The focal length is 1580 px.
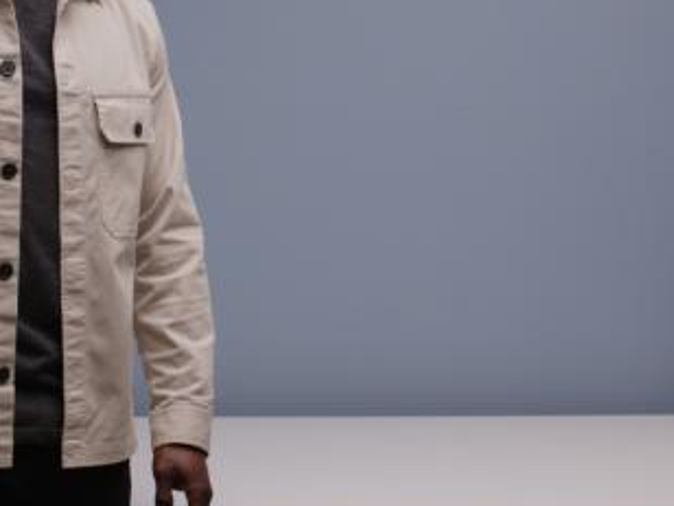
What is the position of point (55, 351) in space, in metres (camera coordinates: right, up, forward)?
(-0.29, -0.10, 1.65)

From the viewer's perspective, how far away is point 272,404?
263 centimetres

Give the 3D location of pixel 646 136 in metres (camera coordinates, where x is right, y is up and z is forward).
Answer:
(0.50, 0.19, 2.54)

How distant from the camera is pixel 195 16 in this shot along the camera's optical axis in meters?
2.57

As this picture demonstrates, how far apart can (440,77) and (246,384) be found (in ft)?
1.95

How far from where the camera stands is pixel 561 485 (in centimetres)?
211

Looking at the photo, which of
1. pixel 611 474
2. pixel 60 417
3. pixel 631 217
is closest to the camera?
pixel 60 417

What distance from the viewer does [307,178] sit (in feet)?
8.50

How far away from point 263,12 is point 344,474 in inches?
31.6

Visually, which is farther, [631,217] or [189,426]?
[631,217]

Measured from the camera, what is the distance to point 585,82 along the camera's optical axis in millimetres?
2544

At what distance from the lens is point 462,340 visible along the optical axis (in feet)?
8.52

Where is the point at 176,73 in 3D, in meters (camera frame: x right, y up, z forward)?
(-0.26, 0.29, 2.58)

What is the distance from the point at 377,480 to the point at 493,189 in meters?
0.63

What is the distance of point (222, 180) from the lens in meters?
2.59

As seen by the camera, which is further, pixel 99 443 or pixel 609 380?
pixel 609 380

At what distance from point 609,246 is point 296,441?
0.61 metres

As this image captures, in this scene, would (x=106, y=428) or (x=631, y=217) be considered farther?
(x=631, y=217)

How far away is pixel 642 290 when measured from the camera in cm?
257

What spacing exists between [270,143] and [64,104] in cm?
96

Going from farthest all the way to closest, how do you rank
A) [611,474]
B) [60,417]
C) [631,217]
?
1. [631,217]
2. [611,474]
3. [60,417]

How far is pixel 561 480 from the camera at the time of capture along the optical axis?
2.13 m

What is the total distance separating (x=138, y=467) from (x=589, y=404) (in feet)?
2.56
